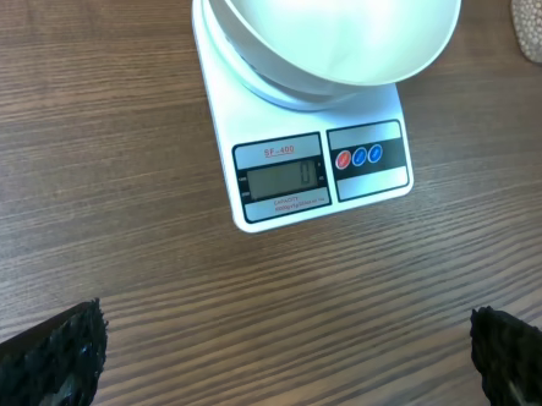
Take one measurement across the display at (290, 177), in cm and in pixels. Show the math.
True size ≈ 5.0 cm
Edge pixels: (250, 185), (316, 172)
Apparent size = √((316 - 250)² + (185 - 172)²) = 67 px
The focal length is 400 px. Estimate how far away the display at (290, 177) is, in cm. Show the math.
Distance from the camera = focal length × true size / apparent size = 400 × 5.0 / 67 = 29.9 cm
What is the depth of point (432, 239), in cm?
34.4
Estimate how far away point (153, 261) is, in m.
0.265
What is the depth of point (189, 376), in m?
0.263
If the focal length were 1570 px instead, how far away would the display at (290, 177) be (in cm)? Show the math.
Distance from the camera = focal length × true size / apparent size = 1570 × 5.0 / 67 = 117.2 cm
